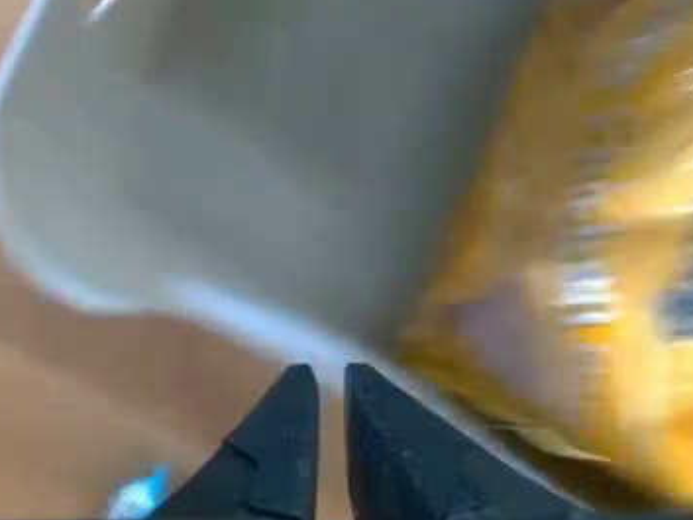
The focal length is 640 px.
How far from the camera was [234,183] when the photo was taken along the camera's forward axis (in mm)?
170

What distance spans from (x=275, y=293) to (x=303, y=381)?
8.3 centimetres

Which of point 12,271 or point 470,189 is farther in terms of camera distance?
point 470,189

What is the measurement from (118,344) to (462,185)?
10.6cm

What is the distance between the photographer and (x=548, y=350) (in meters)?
0.128

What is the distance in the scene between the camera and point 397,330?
0.187 meters

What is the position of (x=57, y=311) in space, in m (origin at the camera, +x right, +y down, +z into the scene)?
(-0.078, 0.014, 0.165)

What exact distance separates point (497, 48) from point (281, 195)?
7.1 cm

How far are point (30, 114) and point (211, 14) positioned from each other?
5.2cm

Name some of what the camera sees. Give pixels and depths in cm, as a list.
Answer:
- white bin [266, 124]: 16.9 cm

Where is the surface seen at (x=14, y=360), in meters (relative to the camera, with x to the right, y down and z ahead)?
(-0.090, 0.027, 0.164)

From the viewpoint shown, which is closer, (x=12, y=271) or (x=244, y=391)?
(x=12, y=271)

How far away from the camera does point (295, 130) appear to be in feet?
0.563

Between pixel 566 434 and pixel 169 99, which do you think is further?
pixel 169 99

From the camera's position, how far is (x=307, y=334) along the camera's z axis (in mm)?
181

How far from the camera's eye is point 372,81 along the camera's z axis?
175 mm

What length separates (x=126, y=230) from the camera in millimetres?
165

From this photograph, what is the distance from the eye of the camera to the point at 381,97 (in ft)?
0.577
